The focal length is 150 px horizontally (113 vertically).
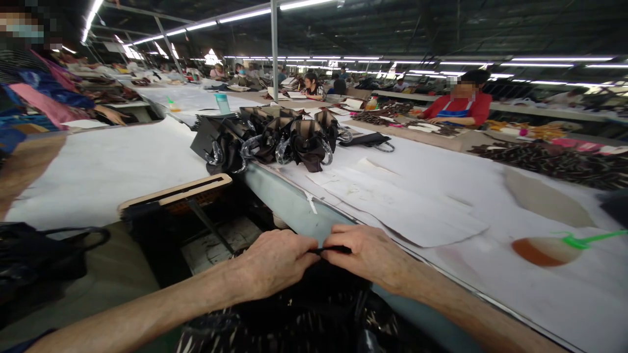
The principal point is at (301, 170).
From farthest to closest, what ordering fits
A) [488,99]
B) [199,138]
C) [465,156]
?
[488,99], [465,156], [199,138]

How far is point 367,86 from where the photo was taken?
4.40 meters

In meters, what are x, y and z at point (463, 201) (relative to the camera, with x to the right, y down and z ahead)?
(0.533, 0.136, 0.500)

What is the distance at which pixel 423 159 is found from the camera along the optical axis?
73.2cm

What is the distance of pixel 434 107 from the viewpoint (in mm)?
1505

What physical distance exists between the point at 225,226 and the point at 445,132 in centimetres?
184.7

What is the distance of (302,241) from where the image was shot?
7.34 inches

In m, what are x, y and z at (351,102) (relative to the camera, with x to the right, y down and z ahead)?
(0.668, -1.212, 2.032)

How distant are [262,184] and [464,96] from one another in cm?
193.8

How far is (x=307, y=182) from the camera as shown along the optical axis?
50.8 centimetres

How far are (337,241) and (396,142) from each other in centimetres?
93.1

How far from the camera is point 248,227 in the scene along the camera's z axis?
102.7 cm

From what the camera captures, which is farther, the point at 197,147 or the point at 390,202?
the point at 197,147

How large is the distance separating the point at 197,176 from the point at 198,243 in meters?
0.72

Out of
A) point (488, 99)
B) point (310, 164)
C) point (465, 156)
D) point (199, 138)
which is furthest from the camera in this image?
point (488, 99)

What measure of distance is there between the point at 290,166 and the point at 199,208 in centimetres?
35.3

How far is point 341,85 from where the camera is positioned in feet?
15.11

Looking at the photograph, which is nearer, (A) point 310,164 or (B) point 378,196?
(B) point 378,196

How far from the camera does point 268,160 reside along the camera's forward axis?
0.56m

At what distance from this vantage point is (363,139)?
781mm

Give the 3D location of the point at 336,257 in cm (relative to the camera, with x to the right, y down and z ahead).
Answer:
(4.5, 14.8, 19.4)

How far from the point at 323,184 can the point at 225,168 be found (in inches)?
13.73

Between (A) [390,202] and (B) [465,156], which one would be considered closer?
(A) [390,202]
